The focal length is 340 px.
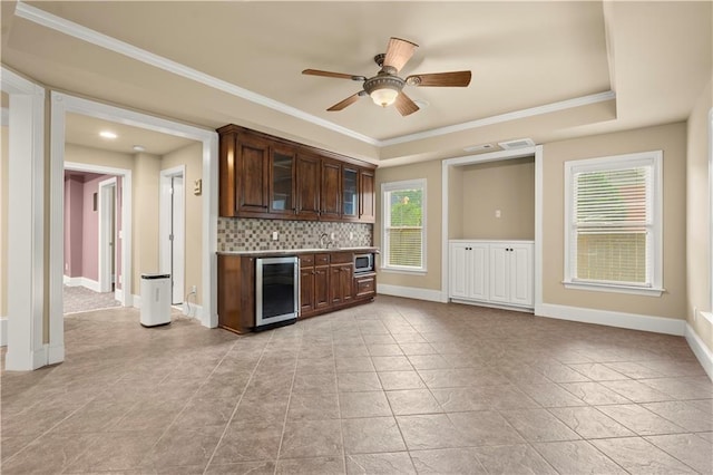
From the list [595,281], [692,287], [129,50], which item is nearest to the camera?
[129,50]

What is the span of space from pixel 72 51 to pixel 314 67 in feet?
6.47

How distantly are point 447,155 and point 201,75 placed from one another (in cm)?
382

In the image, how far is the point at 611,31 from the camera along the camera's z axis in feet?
8.02

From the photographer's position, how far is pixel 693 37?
229 cm

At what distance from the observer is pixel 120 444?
1.90m

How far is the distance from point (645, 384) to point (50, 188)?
5.26 m

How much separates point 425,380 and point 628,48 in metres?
2.88

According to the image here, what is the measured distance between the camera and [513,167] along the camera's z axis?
572cm

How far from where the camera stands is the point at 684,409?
229 cm

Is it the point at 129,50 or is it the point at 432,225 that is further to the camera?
the point at 432,225

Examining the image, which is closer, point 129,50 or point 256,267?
point 129,50

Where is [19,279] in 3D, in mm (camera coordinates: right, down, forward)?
(-2899, 359, 2941)

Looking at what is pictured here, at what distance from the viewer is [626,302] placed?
435 cm

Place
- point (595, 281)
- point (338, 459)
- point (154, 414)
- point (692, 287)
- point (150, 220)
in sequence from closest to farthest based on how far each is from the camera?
1. point (338, 459)
2. point (154, 414)
3. point (692, 287)
4. point (595, 281)
5. point (150, 220)

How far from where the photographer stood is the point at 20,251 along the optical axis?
294cm

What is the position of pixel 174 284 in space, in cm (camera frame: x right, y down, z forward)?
(-301, 78, 566)

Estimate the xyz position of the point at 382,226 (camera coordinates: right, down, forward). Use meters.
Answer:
(0.53, -0.21, 6.88)

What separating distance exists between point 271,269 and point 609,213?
443 centimetres

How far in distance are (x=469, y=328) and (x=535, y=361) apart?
1.17 metres

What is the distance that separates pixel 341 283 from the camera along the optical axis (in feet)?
17.6

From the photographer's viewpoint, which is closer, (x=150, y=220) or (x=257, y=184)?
(x=257, y=184)

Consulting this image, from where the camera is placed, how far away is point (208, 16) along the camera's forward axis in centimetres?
257
